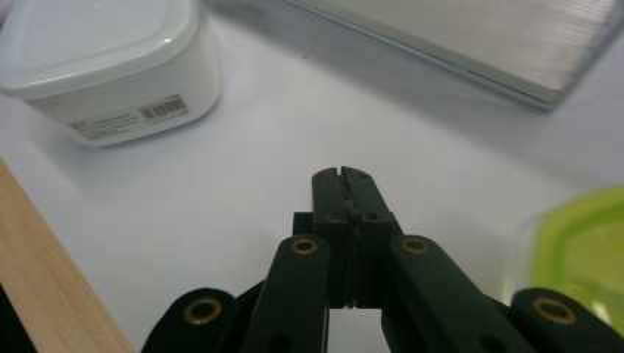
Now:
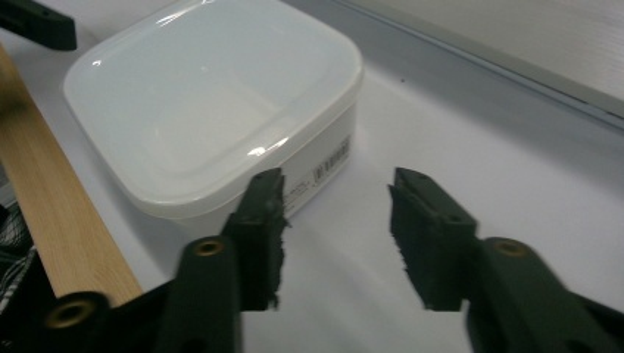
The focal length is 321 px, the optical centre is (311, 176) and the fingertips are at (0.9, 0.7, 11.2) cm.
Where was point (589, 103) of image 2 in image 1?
[455, 64]
